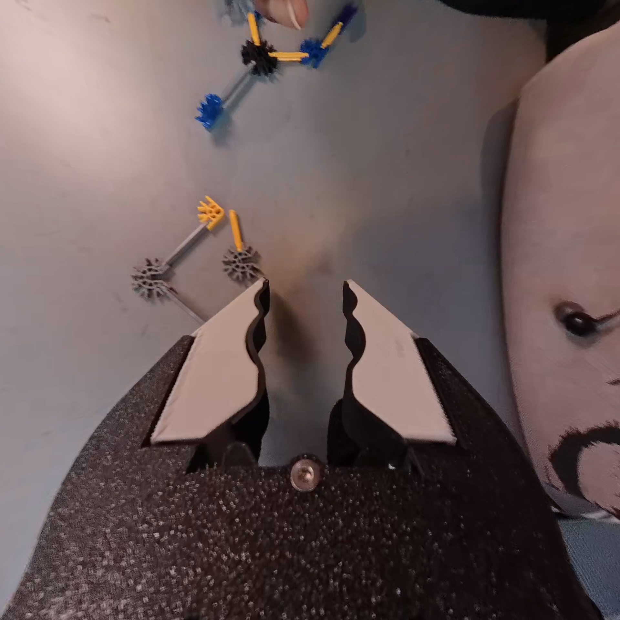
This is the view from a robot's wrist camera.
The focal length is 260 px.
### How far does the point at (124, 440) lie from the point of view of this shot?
The point at (124, 440) sits about 2.4 inches away.

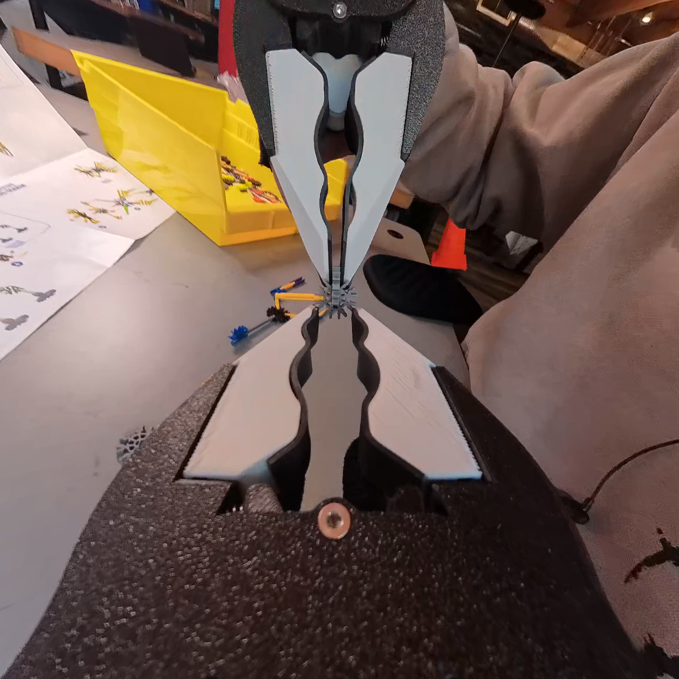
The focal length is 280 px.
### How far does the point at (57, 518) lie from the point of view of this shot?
The point at (57, 518) sits about 5.2 inches away.

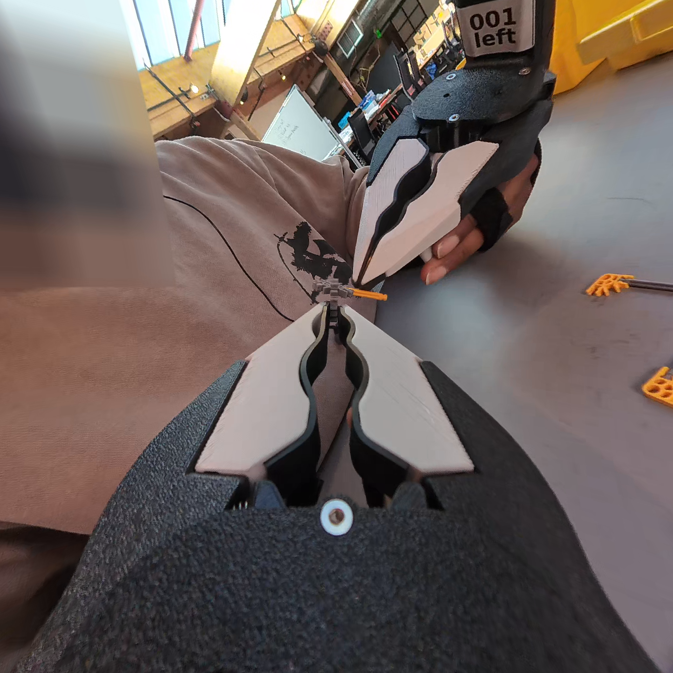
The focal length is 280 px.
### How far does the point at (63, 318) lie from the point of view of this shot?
The point at (63, 318) sits about 7.4 inches away.

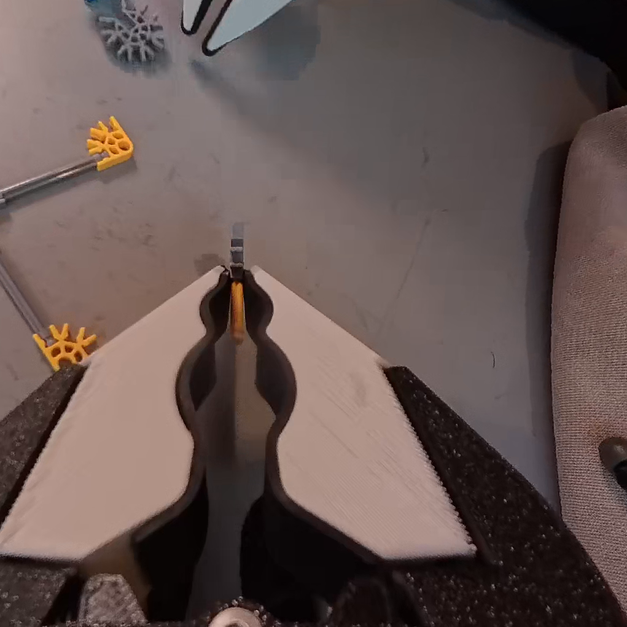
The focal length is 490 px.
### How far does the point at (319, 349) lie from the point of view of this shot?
The point at (319, 349) sits about 4.0 inches away.

